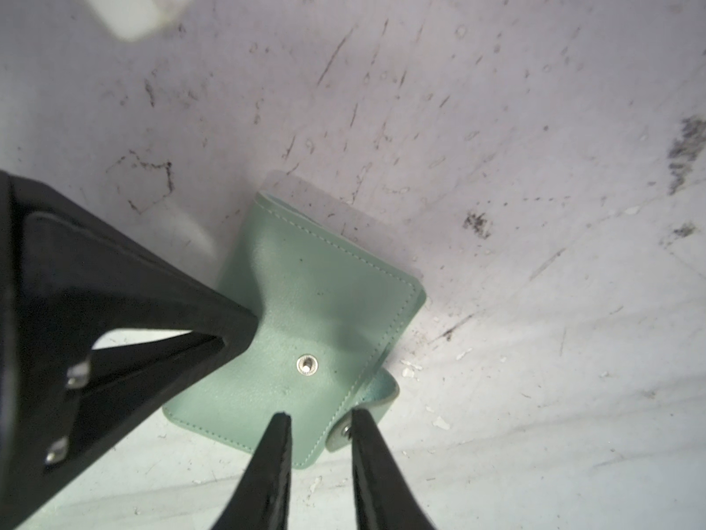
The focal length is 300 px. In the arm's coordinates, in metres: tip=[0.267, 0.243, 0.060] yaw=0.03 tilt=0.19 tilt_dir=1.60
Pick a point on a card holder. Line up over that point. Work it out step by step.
Card holder: pixel (313, 294)
Spot straight below the gripper: (320, 360)
Offset right in the image ≈ -0.003 m
Offset up in the image ≈ 0.029 m
Image right, in the arm's axes = (cos(yaw), sin(yaw)) = (cos(0.03), sin(0.03)) = (1.000, 0.030)
Image up, in the arm's axes = (-sin(yaw), cos(yaw)) = (-0.030, 1.000)
Move = offset right × image right + offset up × image up = -0.003 × (1.000, 0.030) + 0.029 × (-0.030, 1.000) = (-0.004, 0.029) m
Goal = tip + move = (0.267, 0.243) + (-0.004, 0.029) = (0.263, 0.272) m
Distance to move = √((-0.004)² + 0.029²) = 0.029 m
Lined up before the move (within 0.02 m)? 0.029 ≥ 0.02, so no
